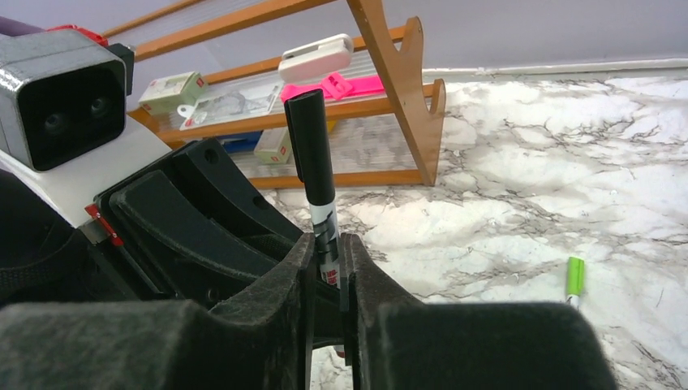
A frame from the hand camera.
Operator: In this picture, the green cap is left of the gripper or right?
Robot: Right
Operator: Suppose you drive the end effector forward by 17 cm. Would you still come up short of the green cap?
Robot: Nope
